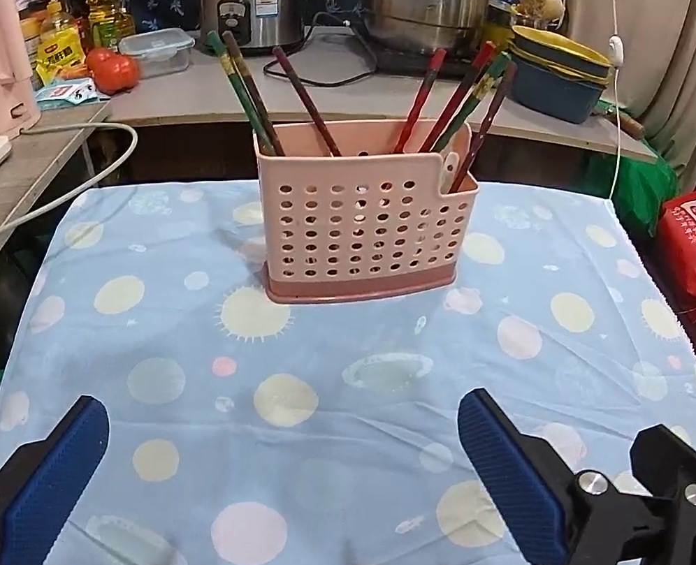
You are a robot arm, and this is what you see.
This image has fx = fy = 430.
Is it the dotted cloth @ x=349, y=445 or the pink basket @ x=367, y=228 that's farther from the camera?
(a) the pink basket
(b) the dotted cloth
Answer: a
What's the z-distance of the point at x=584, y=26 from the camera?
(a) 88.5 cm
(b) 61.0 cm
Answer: a
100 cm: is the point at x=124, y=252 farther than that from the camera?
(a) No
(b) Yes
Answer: a
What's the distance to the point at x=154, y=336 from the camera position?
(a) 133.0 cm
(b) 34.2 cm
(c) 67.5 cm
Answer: b
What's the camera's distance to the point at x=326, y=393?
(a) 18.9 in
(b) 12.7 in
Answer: b
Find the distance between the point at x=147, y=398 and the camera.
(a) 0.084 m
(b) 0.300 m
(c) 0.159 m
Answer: b
